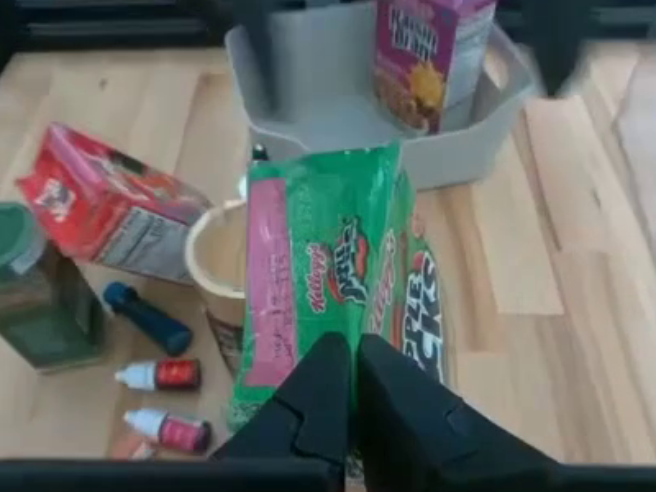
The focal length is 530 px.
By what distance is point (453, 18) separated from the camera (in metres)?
0.342

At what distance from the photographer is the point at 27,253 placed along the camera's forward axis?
0.244 meters

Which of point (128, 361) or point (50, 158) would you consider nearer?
point (50, 158)

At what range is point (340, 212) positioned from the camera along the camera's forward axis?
0.122 meters

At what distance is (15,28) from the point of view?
514 mm

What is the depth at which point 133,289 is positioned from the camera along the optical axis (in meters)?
0.342

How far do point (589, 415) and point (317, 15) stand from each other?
33.3cm

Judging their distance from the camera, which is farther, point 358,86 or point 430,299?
point 358,86

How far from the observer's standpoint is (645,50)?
0.522 m

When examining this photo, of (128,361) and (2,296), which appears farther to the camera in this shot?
(128,361)

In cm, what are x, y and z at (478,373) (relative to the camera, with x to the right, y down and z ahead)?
(8.8, 7.5, 31.6)

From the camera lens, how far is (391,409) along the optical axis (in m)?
0.073

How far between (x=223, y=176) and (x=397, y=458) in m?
0.370

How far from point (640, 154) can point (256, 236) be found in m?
0.411

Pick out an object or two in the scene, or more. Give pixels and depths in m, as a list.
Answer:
- grey bin (328,102): 0.465 m
- pink box (435,22): 0.357 m

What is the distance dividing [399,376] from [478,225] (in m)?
0.321

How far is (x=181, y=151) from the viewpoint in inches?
17.22

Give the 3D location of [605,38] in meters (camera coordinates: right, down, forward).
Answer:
(0.269, -0.201, 0.529)
